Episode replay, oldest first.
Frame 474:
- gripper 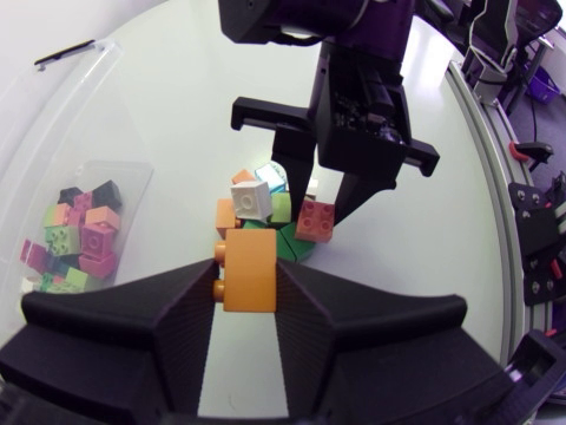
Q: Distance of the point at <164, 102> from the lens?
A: 374mm
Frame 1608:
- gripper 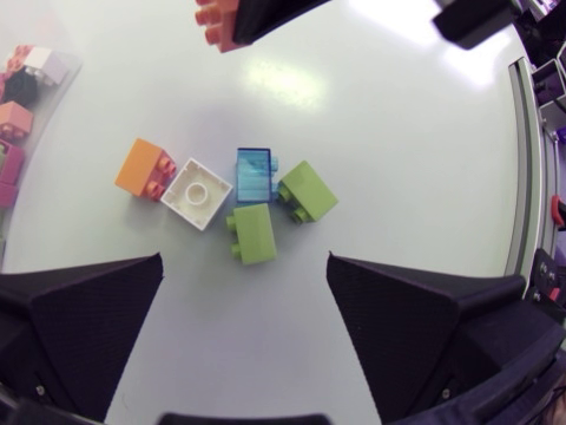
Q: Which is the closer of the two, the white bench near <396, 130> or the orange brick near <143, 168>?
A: the orange brick
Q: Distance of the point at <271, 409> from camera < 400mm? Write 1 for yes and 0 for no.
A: 1
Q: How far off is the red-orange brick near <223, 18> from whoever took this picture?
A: 93mm
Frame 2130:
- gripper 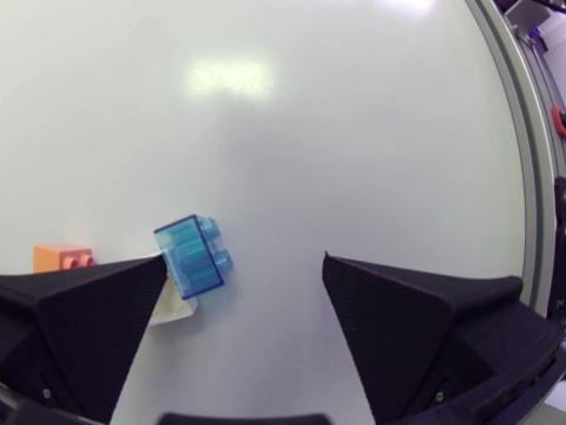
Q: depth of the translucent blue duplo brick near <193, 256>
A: 103mm
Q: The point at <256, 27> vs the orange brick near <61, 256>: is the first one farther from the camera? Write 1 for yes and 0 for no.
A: 1
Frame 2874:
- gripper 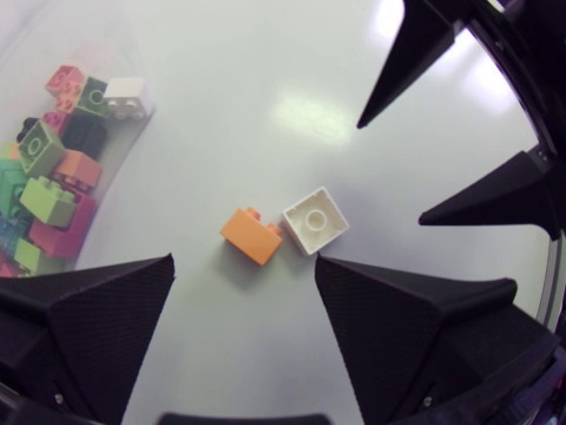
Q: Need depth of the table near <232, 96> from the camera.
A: 201mm
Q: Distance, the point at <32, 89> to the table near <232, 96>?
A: 225mm
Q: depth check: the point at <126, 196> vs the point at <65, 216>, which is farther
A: the point at <126, 196>
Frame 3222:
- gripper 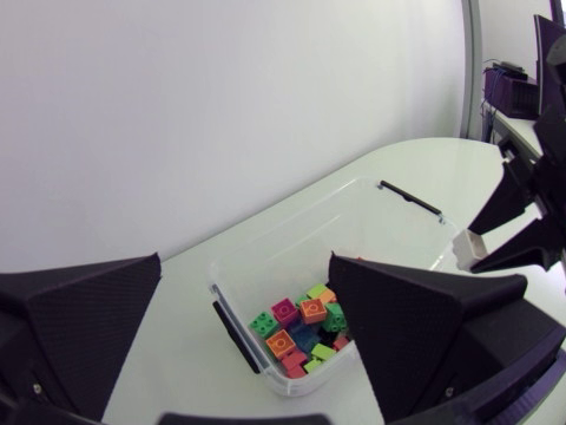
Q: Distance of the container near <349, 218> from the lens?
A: 418mm
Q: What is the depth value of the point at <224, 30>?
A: 411mm
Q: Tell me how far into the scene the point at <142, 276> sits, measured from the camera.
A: 78mm
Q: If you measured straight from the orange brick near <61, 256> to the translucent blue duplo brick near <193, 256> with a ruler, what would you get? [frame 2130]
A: 67mm
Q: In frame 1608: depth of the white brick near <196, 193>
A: 152mm
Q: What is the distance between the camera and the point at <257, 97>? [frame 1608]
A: 182mm
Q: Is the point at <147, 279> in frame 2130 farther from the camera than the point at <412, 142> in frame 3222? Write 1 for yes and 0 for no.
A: 0
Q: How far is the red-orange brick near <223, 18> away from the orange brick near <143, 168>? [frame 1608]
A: 93mm
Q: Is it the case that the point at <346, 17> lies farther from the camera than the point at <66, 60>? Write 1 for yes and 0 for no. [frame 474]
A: 0
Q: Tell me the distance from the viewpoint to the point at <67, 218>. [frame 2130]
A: 119mm
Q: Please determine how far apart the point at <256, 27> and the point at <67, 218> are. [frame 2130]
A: 170mm
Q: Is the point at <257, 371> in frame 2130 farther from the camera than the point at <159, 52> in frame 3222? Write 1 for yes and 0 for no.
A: 0
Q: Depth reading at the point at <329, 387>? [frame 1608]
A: 177mm
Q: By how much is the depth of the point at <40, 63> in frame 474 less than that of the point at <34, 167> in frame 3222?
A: 144mm
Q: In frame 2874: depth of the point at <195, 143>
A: 191mm
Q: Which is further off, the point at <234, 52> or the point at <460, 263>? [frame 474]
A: the point at <234, 52>
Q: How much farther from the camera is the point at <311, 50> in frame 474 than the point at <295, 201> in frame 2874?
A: 241mm
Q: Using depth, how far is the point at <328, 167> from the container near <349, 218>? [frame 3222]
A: 360mm
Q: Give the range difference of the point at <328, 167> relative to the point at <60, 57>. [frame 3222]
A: 487mm
